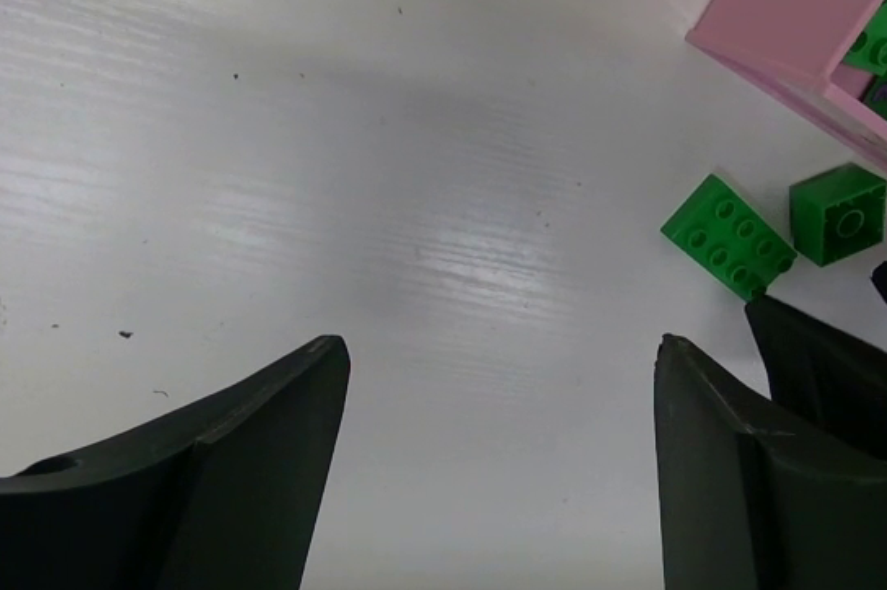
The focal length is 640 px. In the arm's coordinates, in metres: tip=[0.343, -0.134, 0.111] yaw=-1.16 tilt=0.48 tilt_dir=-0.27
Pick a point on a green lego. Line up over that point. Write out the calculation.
Green lego: at (716, 227)
Going straight down, the gripper lands at: (404, 199)
Gap right in the picture ≈ 0.127 m
Gap up in the picture ≈ -0.023 m
Picture right, in the arm's axes = (cos(yaw), sin(yaw)) = (cos(-1.16), sin(-1.16)) = (0.399, -0.917)
Picture up, in the arm's axes = (-sin(yaw), cos(yaw)) = (0.917, 0.399)
Move = gap right × picture right + gap up × picture up = 0.127 × (0.399, -0.917) + (-0.023) × (0.917, 0.399) = (0.030, -0.126) m
New position = tip + move = (0.343, -0.134) + (0.030, -0.126) = (0.373, -0.260) m
Distance to move = √(0.030² + (-0.126)²) = 0.130 m
Lined up before the move (within 0.02 m)? 0.130 ≥ 0.02, so no
